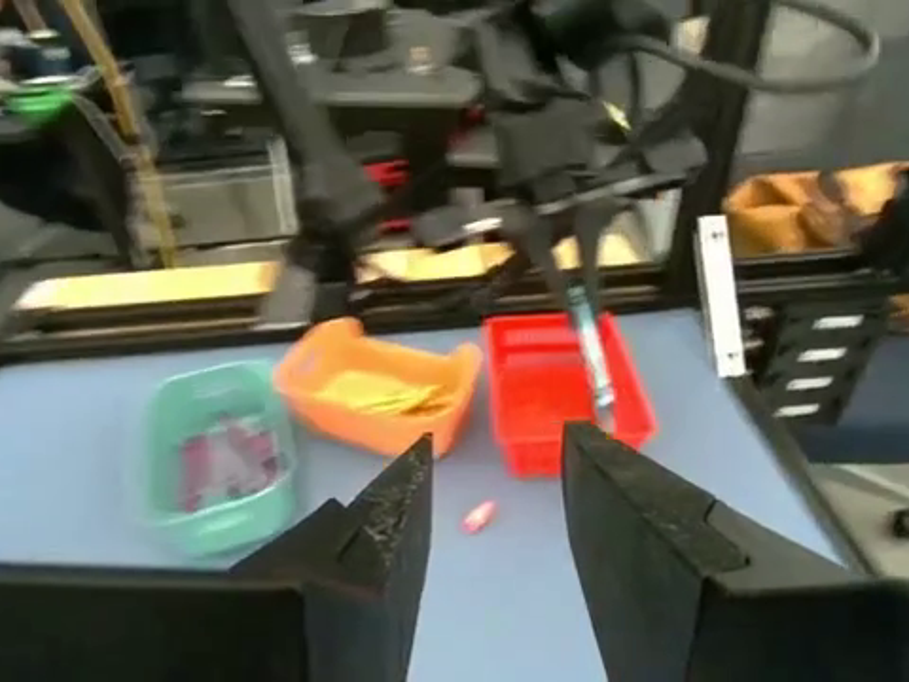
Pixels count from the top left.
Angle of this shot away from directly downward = 52°
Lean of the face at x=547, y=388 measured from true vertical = 89°
